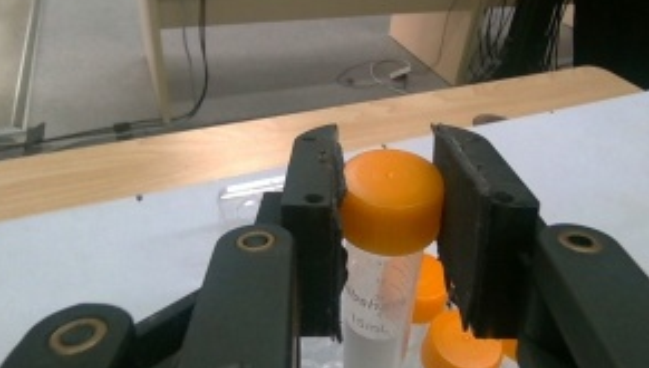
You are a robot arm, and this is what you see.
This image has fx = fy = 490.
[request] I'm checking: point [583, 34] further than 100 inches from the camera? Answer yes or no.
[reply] No.
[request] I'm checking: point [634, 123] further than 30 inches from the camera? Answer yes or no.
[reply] No.
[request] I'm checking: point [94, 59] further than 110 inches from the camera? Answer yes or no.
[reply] No.
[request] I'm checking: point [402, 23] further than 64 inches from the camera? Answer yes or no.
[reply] Yes.
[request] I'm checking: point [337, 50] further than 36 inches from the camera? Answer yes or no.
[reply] Yes.
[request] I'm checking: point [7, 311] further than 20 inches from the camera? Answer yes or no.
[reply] No.
